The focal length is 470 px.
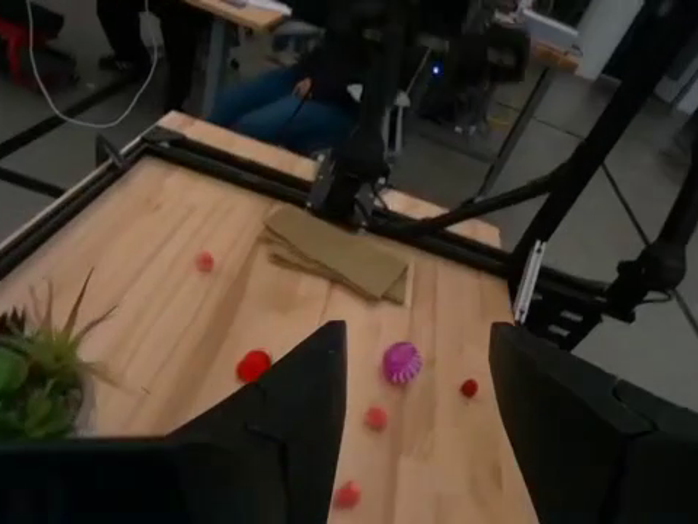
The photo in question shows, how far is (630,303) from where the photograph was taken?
92.2 centimetres

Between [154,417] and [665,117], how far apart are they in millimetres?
7259

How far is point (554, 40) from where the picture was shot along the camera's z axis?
2.307 meters

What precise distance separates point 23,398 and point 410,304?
0.551 m

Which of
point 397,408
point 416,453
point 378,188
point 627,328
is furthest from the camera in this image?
point 627,328

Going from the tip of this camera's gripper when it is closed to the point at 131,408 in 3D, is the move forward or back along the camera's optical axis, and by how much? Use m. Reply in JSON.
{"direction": "forward", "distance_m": 0.412}

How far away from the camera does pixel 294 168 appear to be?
0.994 meters

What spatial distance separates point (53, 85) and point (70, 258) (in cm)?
236.6

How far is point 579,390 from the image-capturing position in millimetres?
69

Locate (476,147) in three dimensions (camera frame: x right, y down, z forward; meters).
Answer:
(0.951, -0.850, 3.462)

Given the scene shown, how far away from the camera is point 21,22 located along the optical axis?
2297mm

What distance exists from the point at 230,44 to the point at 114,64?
1187 millimetres

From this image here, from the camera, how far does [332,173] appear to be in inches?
35.63

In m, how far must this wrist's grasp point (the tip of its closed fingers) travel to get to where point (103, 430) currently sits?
0.496

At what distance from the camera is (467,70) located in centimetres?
47.4

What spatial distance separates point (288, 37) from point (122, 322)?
1.725 metres

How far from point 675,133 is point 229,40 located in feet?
20.087

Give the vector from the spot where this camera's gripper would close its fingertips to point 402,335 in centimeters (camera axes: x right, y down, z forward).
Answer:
(6.7, 9.4, 61.9)

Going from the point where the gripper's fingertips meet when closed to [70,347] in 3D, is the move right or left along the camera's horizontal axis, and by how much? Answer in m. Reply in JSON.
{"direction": "left", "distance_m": 0.235}

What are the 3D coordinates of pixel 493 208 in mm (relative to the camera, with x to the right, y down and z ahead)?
(265, -97, 845)

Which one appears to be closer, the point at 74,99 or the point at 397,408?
the point at 397,408

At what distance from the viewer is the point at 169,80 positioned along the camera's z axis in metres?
2.465

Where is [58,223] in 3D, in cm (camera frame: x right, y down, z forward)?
(-40.7, -5.4, 68.4)

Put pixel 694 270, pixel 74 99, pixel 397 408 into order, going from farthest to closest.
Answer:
pixel 694 270 → pixel 74 99 → pixel 397 408

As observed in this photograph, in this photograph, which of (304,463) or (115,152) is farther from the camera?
(115,152)

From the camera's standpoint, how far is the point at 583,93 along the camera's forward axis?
5278 mm
